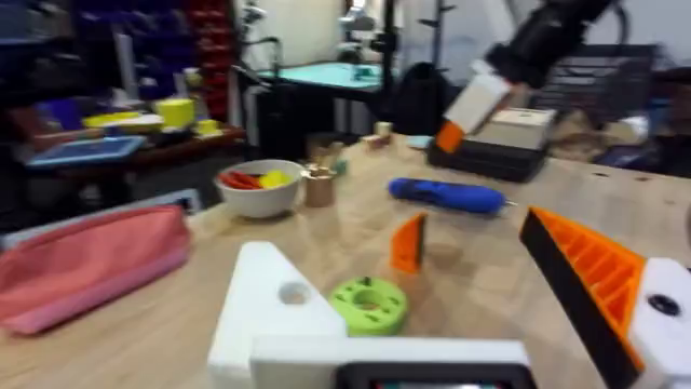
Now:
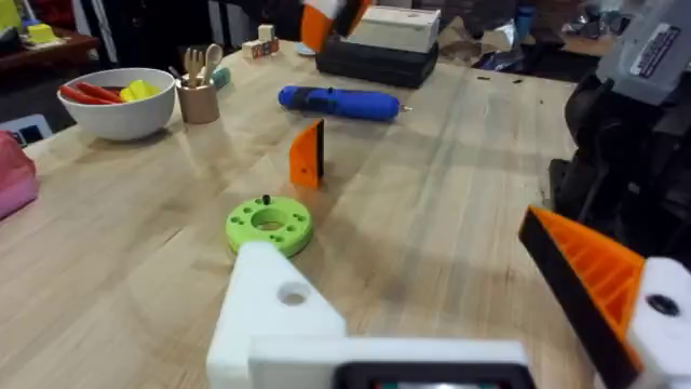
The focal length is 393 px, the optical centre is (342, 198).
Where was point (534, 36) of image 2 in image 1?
[671, 127]
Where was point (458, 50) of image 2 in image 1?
[577, 142]
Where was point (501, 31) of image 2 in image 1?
[628, 124]
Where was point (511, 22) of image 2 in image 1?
[642, 113]
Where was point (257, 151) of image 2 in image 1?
[364, 235]
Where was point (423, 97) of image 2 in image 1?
[531, 193]
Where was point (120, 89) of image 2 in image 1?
[260, 176]
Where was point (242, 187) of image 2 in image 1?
[347, 267]
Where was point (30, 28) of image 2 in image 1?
[200, 122]
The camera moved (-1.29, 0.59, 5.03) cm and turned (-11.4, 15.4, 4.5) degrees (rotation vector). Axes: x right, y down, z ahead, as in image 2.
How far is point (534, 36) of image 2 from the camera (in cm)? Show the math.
Match in image 1: (671, 127)
Lens distortion: small
With the camera's turn undone = (671, 127) rotated by (11.4, -15.4, -4.5) degrees = (526, 41)
Disparity in x = 526 - 534 = -8 px, too small to triangulate
Depth by eye ≈ 159.9 cm
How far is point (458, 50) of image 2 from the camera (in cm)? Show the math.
Match in image 1: (577, 142)
Lens distortion: small
With the camera's turn undone = (577, 142) rotated by (11.4, -15.4, -4.5) degrees = (451, 56)
Disparity in x = 451 - 458 = -7 px, too small to triangulate
Depth by eye ≈ 147.4 cm
